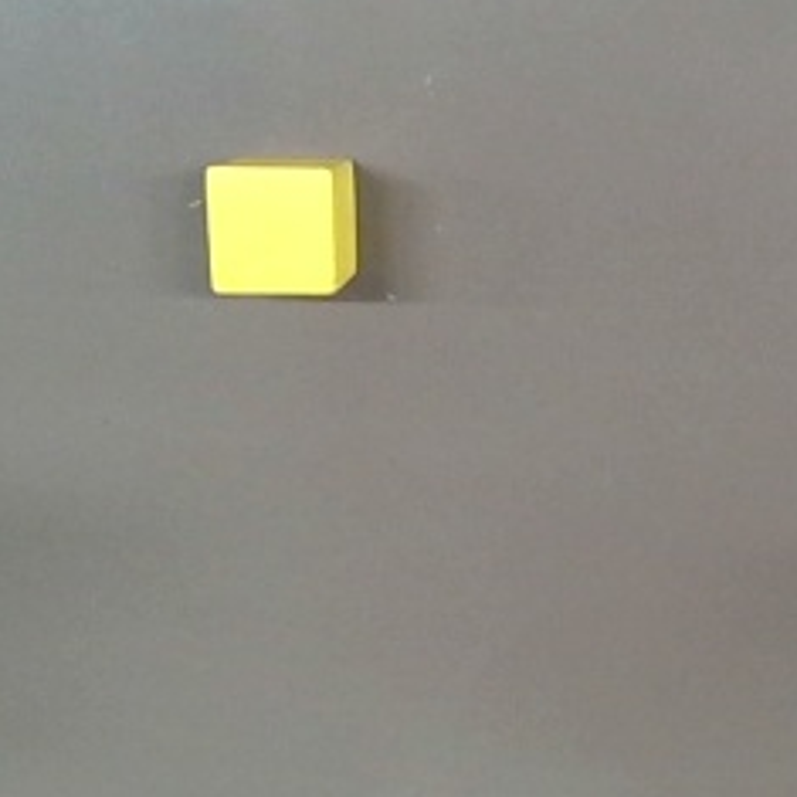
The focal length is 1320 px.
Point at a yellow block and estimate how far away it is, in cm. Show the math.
Pixel: (276, 215)
Endpoints: (208, 227), (354, 227)
Span in pixels = 354 - 208 = 146 px
True span ≈ 5.6 cm
Depth = focal length * true span / span in pixels = 1320 * 5.6 / 146 = 50.6 cm
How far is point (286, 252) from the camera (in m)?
0.508
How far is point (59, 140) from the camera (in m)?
0.550
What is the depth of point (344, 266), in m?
0.528
